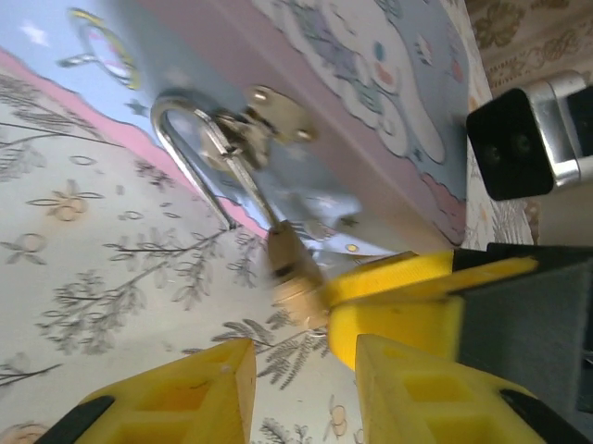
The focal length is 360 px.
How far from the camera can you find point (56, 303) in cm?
10.5

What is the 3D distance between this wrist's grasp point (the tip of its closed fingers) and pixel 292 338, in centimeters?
7.2

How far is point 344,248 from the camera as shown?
0.494 feet

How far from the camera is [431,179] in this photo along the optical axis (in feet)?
0.416

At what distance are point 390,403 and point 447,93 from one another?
0.453ft

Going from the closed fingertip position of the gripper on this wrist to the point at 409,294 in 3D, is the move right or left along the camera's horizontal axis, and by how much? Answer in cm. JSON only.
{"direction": "right", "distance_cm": 2.8}

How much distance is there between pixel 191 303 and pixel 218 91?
0.078 metres

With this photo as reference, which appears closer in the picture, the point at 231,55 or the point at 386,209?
the point at 231,55

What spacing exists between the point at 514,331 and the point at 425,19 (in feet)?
0.438

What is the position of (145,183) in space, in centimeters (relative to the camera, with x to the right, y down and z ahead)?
(-5.7, -1.4, 13.1)

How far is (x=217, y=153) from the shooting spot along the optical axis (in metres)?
0.114

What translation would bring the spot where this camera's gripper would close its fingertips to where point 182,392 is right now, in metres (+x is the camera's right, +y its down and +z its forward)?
(-0.026, 0.001, -0.020)

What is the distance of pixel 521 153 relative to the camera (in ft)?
0.460

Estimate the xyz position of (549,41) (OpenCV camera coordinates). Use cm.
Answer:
(34.8, -25.3, 49.8)

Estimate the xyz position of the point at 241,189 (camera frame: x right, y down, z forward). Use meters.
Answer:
(-0.021, -0.012, 0.130)

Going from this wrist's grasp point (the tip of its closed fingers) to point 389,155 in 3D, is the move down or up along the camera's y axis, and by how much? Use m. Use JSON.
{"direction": "up", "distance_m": 0.055}

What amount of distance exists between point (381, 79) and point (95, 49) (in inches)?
3.27

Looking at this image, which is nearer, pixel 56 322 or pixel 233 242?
pixel 56 322

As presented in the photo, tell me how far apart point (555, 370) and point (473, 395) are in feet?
0.138

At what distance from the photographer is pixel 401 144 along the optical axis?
11.7 centimetres

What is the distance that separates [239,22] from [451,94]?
0.384 ft

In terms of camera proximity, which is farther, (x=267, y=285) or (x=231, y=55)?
(x=267, y=285)

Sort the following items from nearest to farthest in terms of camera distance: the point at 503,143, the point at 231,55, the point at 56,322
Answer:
the point at 231,55 < the point at 56,322 < the point at 503,143

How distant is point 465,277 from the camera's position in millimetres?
105

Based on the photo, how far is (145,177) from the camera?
132 millimetres

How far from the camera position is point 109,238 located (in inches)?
4.69

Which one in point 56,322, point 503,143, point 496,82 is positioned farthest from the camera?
point 496,82
